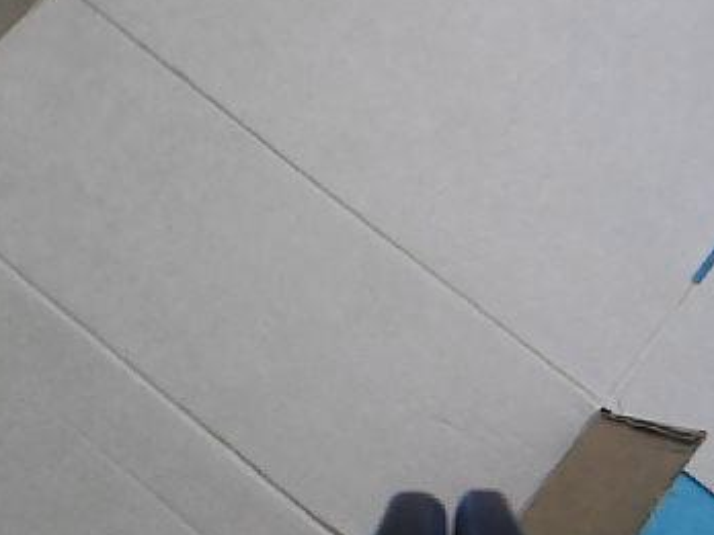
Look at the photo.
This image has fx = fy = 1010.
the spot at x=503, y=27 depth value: 418 millimeters
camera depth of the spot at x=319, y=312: 388 millimeters
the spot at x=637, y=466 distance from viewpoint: 308 millimeters
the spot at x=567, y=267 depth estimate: 388 millimeters
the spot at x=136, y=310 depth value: 391 millimeters
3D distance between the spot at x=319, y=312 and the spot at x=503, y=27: 141 millimeters
